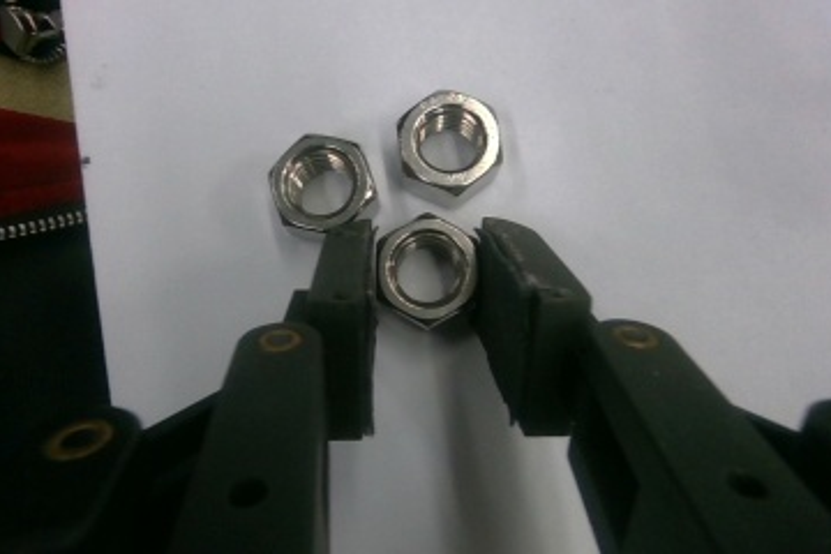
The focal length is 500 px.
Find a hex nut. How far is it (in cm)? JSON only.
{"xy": [319, 155], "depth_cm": 10.5}
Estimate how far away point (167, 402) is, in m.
0.11
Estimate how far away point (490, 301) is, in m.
0.09
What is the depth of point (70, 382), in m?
0.12
